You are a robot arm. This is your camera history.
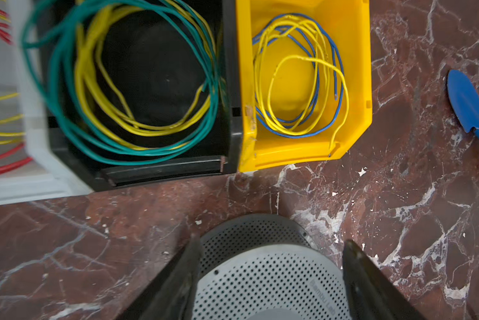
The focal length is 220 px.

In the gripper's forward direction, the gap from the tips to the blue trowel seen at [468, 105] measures 25.7 centimetres.
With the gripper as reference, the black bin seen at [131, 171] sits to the left.
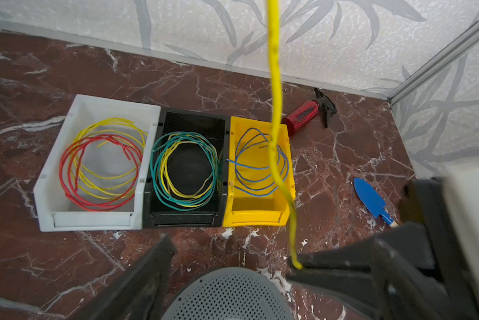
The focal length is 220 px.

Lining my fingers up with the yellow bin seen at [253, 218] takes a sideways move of 2.6 centimetres left.
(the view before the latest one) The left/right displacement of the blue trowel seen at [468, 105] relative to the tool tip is 32.1 centimetres right.
